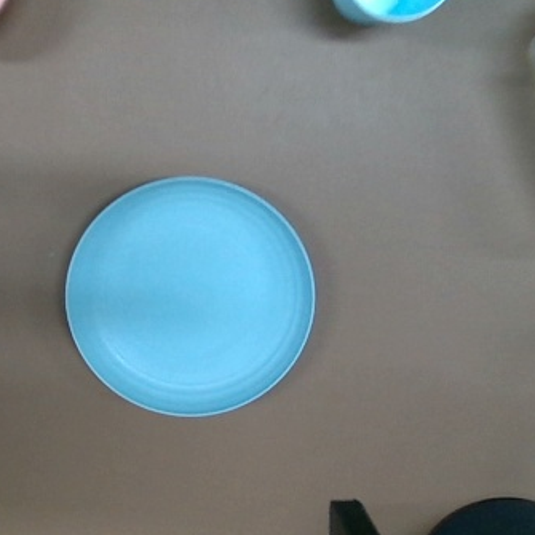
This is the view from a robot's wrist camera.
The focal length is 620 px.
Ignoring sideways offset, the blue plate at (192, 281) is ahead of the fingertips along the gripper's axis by 0.353 m.
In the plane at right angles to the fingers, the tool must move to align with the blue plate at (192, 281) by 0.015 m to the right and 0.022 m up.
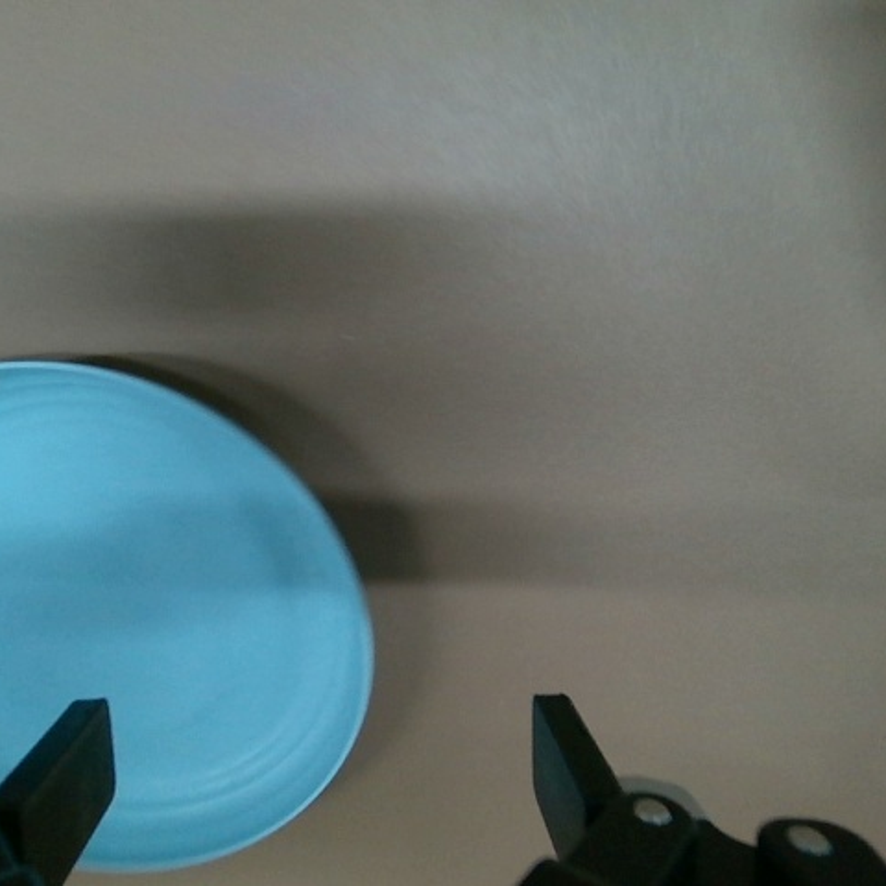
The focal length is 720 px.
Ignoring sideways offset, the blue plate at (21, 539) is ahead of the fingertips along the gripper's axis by 0.092 m.
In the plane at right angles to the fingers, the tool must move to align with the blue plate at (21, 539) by 0.113 m to the left and 0.016 m up.
